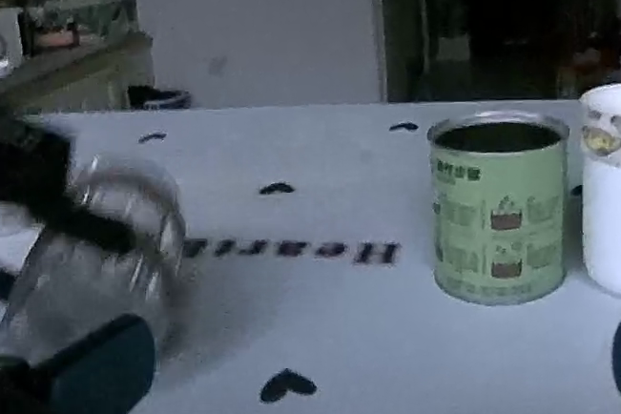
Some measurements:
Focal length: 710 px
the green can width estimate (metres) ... 0.06
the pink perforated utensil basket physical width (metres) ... not visible
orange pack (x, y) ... not found
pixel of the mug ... [106, 265]
